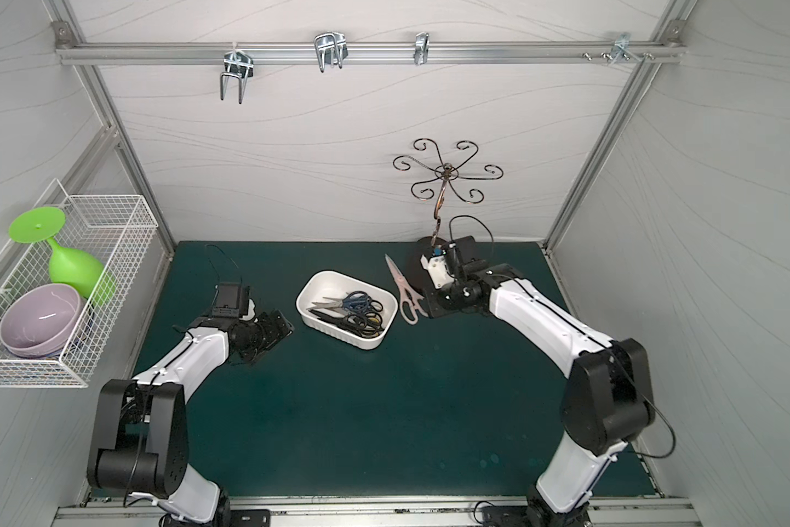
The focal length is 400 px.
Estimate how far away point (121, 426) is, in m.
0.459
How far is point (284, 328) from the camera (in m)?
0.846
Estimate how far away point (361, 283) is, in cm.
107.4
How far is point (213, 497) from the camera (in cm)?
64.5
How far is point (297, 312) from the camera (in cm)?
100.4
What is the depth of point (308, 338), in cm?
103.2
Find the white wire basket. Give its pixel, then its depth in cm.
(69, 277), 64.7 cm
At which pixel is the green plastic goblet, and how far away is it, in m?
(87, 275), 0.641 m
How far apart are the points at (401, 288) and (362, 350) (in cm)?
18.6
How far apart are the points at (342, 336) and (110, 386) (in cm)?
58.2
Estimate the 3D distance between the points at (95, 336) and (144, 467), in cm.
26.9
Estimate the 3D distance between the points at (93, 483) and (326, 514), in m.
0.468
